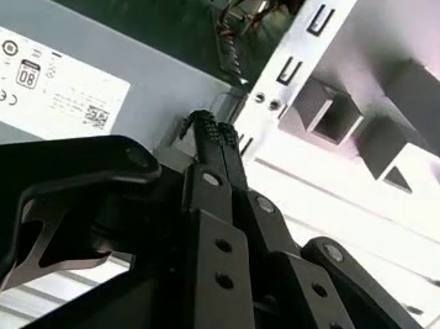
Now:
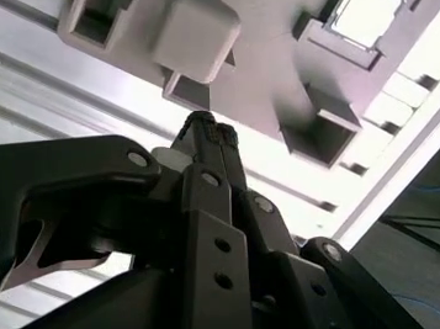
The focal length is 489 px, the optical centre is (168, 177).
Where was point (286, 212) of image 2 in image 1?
[437, 263]
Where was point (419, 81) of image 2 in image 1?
out of view
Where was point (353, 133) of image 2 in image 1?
out of view
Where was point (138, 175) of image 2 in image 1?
on the gripper
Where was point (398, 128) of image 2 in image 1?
out of view
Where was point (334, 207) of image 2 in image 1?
out of view
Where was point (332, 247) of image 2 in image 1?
on the gripper
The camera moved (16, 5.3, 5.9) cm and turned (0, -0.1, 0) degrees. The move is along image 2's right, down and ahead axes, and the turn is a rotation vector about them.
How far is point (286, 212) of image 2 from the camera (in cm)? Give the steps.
Same point in image 1: (437, 263)
Lens distortion: small
Without the rotation = (437, 263) rotated by (0, 0.1, 0) degrees = (438, 263)
Disparity in x = 438 - 286 = 152 px
Pixels from centre = 438 - 168 = 270 px
Depth = (focal length × move right - pixels from centre × move ahead) / disparity = (489 × 16 - 270 × 5.9) / 152 = (7824 - 1593) / 152 = 6231 / 152 = 41.0 cm
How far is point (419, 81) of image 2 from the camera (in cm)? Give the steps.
Same point in image 1: out of view, so can't triangulate
Depth by eye ≈ 34.2 cm
